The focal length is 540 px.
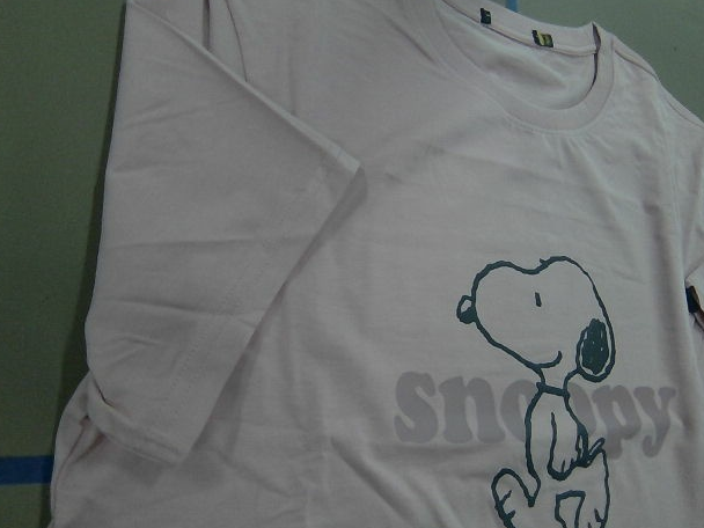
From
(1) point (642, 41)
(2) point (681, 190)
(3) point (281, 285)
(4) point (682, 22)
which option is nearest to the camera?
(3) point (281, 285)

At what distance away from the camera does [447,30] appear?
1.155ft

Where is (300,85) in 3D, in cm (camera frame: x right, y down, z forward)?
(-2.8, -9.8, 29.6)

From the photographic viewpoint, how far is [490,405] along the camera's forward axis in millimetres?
296

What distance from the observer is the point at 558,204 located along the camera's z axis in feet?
1.172

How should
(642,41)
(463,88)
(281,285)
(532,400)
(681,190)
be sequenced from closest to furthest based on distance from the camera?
(281,285), (532,400), (463,88), (681,190), (642,41)

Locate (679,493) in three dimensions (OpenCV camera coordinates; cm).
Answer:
(20.8, 14.7, 33.8)

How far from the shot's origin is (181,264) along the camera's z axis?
0.805 ft

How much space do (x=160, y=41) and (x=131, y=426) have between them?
183mm

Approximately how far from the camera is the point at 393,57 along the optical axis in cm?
32.8

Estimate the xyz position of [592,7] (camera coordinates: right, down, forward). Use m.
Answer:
(0.191, -0.204, 0.427)

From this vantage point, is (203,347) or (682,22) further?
(682,22)

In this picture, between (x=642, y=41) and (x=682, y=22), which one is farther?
(x=682, y=22)

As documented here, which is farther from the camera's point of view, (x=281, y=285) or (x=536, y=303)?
(x=536, y=303)

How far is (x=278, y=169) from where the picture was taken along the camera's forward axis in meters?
0.277

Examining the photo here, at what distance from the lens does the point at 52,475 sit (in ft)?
0.674

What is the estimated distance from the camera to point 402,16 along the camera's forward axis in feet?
1.110

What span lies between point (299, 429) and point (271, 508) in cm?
3.5

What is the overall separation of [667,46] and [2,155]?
499 millimetres

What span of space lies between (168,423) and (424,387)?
127mm

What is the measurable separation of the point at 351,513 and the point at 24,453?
0.455ft

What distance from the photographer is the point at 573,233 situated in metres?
0.357

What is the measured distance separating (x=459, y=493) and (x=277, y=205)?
17.4cm
